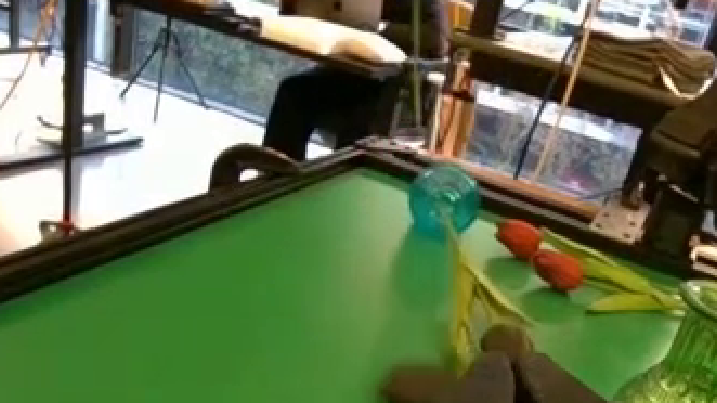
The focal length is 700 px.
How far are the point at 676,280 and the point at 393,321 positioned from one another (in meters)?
0.368

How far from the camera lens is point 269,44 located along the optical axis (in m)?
2.285

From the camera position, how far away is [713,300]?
0.314 m

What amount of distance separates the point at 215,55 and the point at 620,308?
3762mm

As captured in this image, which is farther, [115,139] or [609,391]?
[115,139]

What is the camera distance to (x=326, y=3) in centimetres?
270.3

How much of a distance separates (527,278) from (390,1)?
2.276 metres

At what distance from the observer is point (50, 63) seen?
4.061 meters

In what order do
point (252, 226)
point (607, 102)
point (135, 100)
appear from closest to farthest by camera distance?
point (252, 226) → point (607, 102) → point (135, 100)

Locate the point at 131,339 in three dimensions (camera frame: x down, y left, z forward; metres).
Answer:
(0.085, 0.138, 0.443)

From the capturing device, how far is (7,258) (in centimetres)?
47.7

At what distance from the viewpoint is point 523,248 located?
0.668 m

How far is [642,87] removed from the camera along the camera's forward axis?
110.7 centimetres

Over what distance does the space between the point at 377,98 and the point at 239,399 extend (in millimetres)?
2223

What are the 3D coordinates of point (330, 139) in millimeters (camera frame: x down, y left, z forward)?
(-234, 99, 2791)

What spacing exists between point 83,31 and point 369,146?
7.599 feet

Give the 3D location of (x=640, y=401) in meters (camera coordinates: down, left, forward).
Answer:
(0.101, -0.142, 0.332)

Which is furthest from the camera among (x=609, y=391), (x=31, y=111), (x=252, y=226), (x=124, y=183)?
(x=31, y=111)

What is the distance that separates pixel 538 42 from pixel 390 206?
62.6 centimetres

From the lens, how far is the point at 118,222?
1.819 feet

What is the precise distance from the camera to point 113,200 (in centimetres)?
304.6

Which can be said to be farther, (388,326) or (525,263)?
(525,263)
